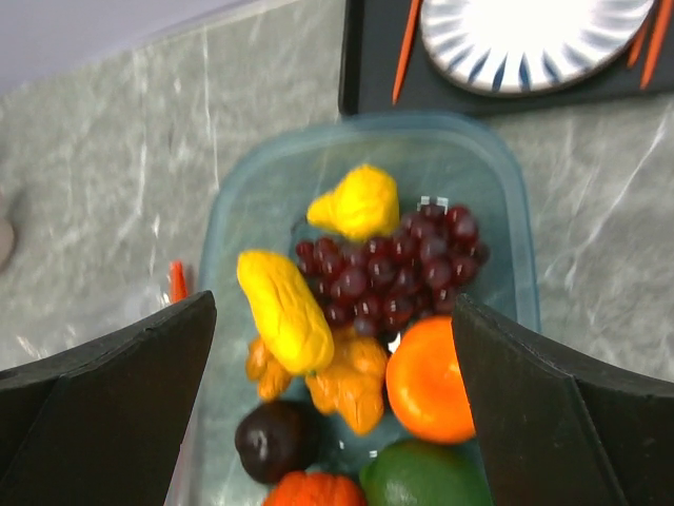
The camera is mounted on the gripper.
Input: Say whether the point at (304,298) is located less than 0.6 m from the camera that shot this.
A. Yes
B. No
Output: A. Yes
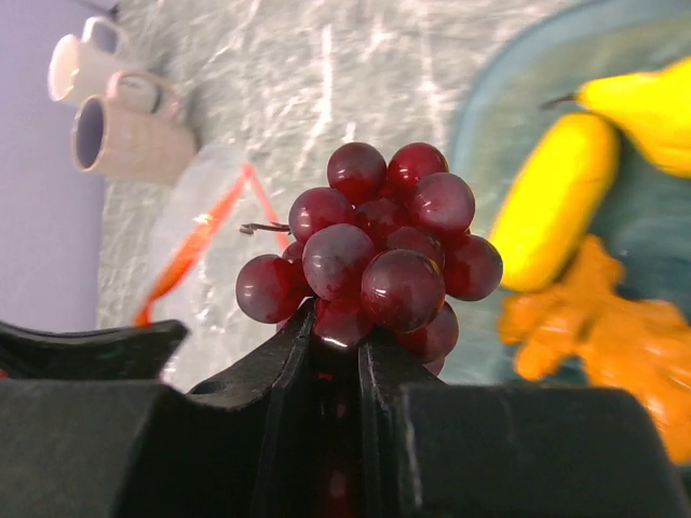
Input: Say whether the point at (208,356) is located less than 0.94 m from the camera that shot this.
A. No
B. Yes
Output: B. Yes
